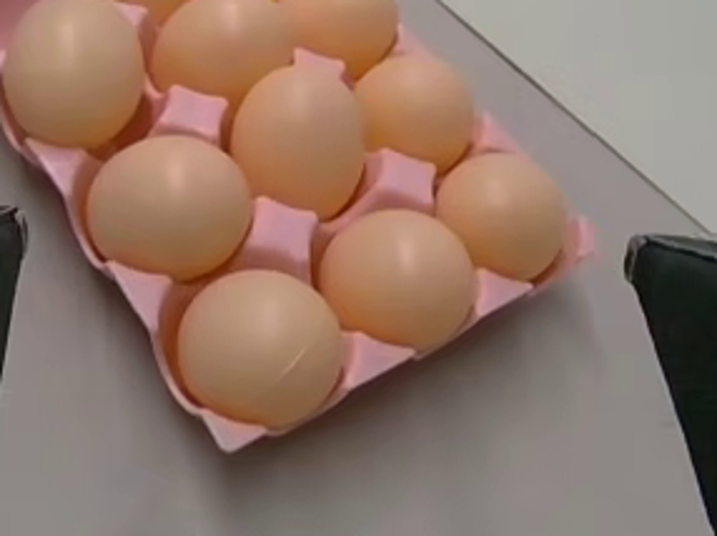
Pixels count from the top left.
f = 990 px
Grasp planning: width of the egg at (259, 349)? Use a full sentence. The width of the egg at (259, 349) is 4.0 cm.
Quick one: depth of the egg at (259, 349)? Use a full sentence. The distance from the camera to the egg at (259, 349) is 22.5 cm.
